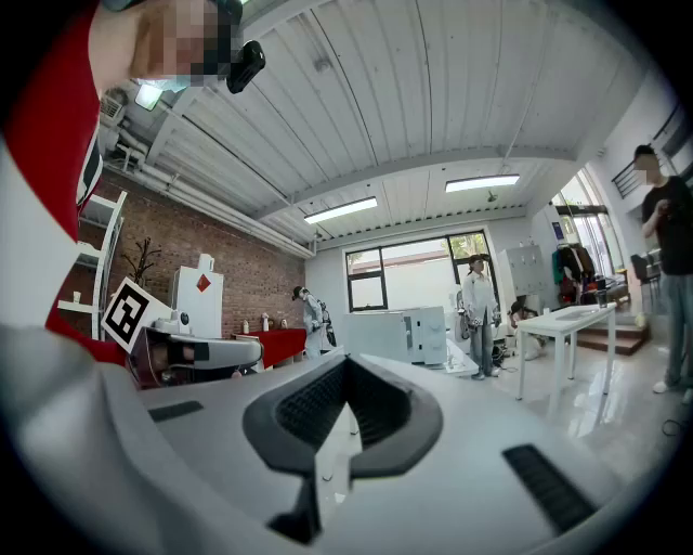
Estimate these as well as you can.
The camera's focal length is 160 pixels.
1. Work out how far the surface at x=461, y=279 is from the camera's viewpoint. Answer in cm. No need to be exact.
around 315 centimetres
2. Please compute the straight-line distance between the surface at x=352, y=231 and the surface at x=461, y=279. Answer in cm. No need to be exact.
around 269 centimetres
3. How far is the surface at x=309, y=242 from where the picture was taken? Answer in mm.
around 4105 millimetres
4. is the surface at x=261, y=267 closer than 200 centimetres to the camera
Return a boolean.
false
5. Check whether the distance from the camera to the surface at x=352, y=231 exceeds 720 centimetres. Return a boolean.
false
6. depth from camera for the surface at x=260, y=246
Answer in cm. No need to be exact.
around 294 centimetres
